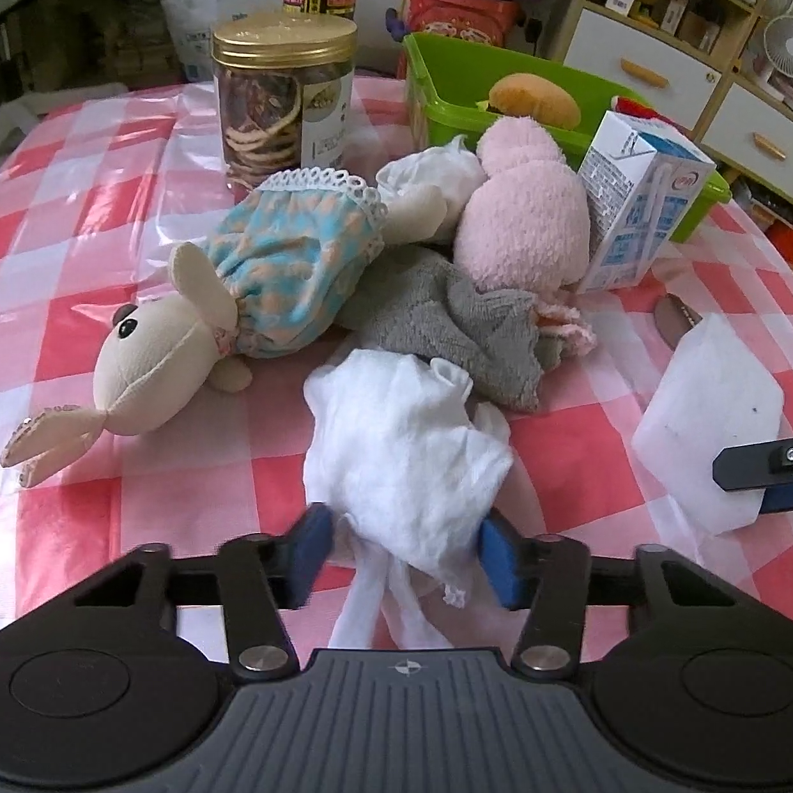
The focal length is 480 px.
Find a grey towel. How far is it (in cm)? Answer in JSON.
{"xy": [413, 303], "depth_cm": 19.3}
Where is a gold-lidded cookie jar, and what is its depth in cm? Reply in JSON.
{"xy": [285, 69], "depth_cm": 19.4}
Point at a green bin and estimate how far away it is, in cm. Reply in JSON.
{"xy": [452, 75], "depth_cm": 37.4}
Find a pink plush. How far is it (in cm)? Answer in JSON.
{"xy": [523, 227], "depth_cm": 20.3}
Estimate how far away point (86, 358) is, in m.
0.193
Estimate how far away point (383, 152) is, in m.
0.317
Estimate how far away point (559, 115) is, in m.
0.277
